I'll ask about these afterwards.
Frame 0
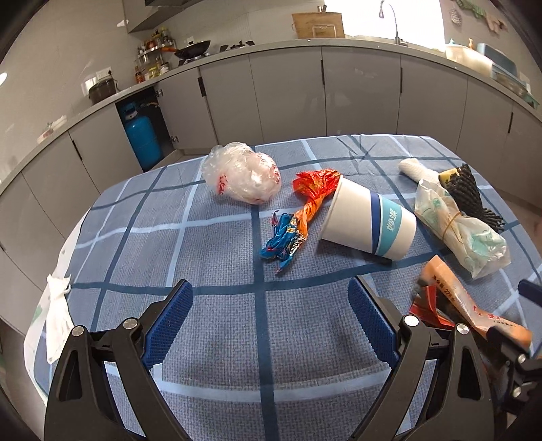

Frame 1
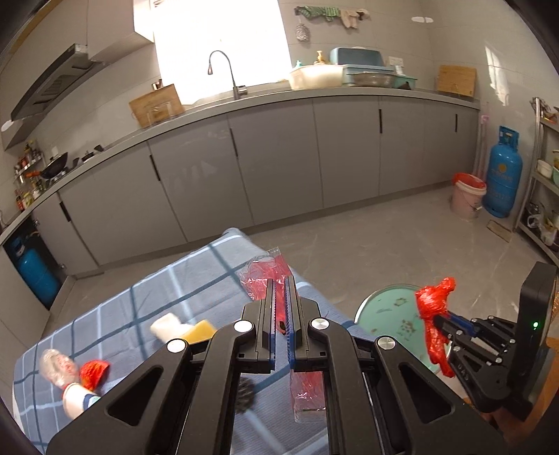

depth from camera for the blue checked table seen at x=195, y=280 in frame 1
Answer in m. 0.387 m.
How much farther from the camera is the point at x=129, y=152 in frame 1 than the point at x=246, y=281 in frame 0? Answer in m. 0.677 m.
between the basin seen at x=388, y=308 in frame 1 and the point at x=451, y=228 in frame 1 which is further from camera The point at x=451, y=228 in frame 1.
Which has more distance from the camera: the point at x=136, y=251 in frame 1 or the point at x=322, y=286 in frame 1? The point at x=136, y=251 in frame 1.
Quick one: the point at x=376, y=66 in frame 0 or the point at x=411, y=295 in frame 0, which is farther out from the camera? The point at x=376, y=66 in frame 0.
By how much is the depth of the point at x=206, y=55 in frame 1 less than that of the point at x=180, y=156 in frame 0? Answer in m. 0.624 m.
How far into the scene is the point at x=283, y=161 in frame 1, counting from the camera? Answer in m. 1.095 m.
